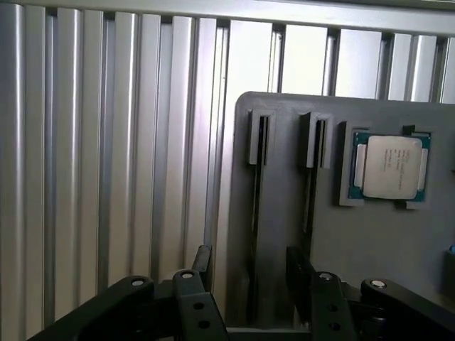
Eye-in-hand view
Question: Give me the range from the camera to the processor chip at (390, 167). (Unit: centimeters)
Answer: It's about 18.6 centimeters away.

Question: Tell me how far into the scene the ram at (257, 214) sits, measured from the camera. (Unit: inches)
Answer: It's roughly 7.8 inches from the lens.

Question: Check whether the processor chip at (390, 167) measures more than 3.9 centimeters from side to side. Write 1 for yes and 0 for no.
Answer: 1

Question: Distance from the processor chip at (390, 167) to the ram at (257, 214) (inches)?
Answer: Straight line: 3.7 inches.

